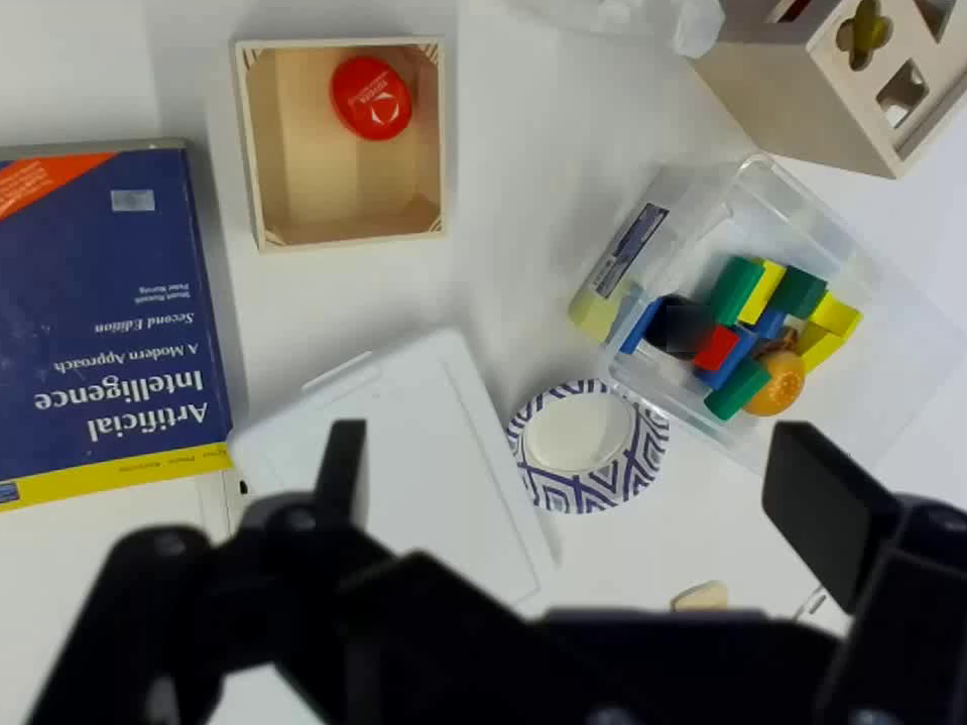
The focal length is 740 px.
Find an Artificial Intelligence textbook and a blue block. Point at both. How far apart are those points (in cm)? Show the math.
Artificial Intelligence textbook: at (52, 332), depth ≈ 49.1 cm
Blue block: at (640, 326), depth ≈ 64.3 cm
Difference in the image plane ≈ 43.4 cm
Depth difference = 64.3 - 49.1 = 15.2 cm
Distance = sqrt(difference in the image plane^2 + depth difference^2) = sqrt(43.4^2 + 15.2^2) = 46.0 cm
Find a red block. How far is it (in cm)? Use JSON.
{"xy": [716, 348], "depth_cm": 67.9}
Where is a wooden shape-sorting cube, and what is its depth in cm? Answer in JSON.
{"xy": [834, 111], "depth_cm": 50.9}
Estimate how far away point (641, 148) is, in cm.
61.1
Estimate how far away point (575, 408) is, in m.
0.690
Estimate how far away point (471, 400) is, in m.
0.609
